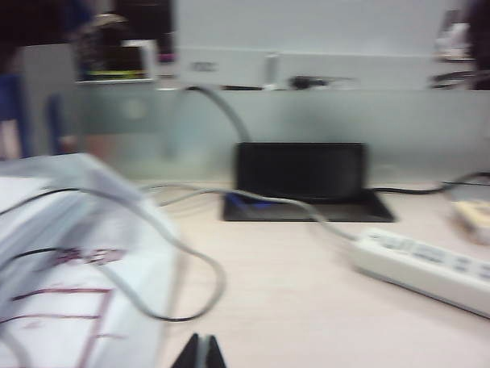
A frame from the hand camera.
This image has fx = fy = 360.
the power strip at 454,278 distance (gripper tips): 0.352 metres
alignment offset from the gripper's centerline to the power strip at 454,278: 0.221 metres to the right, 0.170 metres down
